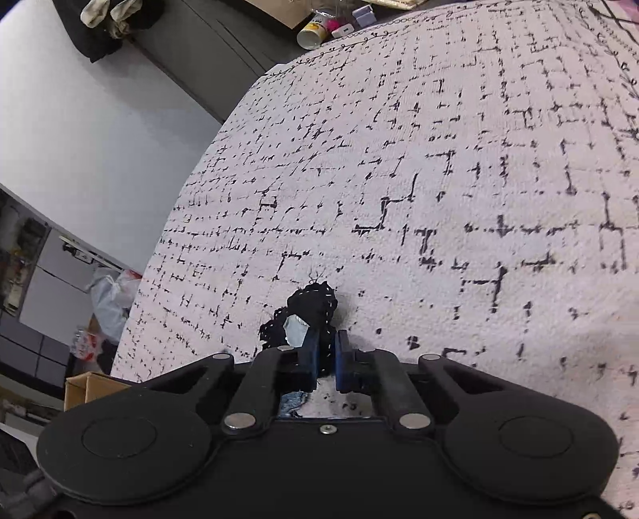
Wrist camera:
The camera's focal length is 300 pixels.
From the lens, the point at (450, 161) is about 18cm away.
Measured from the camera, the closer of the point at (158, 86) and the point at (213, 134) is the point at (158, 86).
The point at (350, 285) lies at roughly 18cm from the camera.
